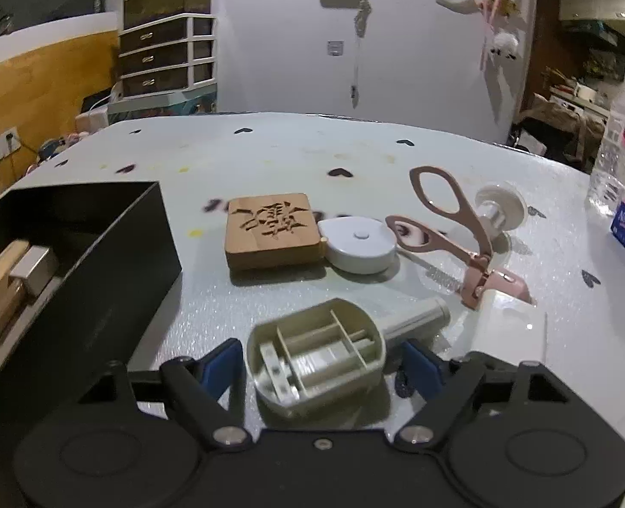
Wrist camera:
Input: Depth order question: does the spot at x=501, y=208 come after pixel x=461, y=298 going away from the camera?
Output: Yep
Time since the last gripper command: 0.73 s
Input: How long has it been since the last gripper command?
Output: 0.73 s
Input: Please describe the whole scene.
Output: A gripper with blue-tipped fingers reaches over a white table printed with dark hearts. On the table are a pale plastic item with a handle, a carved square, a round white object, a pink tool with finger loops and a black box. Behind it are a stack of drawers, a pale wall and some clutter on the right.
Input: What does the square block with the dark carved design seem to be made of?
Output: Light brown wood
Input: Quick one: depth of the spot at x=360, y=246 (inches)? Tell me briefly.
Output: Roughly 8.2 in from the viewpoint.
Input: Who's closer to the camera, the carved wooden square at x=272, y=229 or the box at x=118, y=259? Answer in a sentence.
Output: The box is closer to the camera.
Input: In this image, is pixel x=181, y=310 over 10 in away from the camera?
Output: Nope
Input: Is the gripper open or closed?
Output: The gripper is open, with its two blue-tipped fingers apart.
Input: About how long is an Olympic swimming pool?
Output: 50 metres
